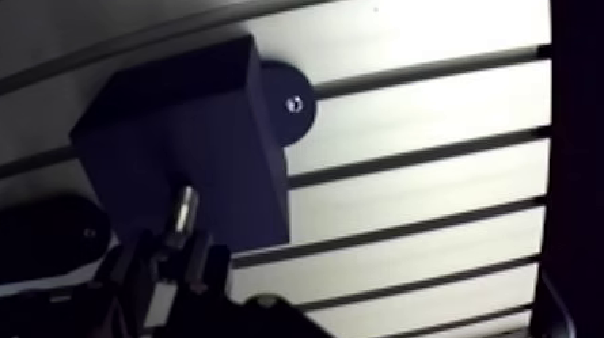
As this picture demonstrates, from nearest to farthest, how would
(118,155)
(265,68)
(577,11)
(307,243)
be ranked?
1. (118,155)
2. (265,68)
3. (307,243)
4. (577,11)

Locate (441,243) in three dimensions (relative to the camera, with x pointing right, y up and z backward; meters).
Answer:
(0.090, -0.047, -0.323)

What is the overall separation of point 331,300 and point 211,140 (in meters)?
0.19

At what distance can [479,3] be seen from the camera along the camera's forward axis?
0.799ft

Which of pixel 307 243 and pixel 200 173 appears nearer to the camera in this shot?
pixel 200 173

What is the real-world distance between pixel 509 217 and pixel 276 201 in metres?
0.18

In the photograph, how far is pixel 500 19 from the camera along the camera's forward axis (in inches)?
9.77

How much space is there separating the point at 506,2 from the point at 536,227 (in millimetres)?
155

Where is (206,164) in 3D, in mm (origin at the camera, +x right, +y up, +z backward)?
(-37, 2, -203)

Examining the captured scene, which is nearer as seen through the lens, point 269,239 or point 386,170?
point 269,239

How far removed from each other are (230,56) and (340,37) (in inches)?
2.30

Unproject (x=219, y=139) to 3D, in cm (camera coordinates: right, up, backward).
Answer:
(-3.2, 1.2, -19.8)

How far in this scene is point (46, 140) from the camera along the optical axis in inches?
10.59

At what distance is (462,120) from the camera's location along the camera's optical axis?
278 mm

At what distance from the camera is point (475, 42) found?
254 mm

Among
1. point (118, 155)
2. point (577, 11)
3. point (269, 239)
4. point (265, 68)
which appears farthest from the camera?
point (577, 11)

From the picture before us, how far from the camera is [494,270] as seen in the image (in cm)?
34.1

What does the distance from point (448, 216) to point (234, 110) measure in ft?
0.59

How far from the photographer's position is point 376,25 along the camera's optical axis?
0.815ft

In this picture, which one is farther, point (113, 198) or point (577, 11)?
point (577, 11)

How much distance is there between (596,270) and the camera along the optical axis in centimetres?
167.1

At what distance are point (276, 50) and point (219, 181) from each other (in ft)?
0.26

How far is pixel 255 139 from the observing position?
19.8cm
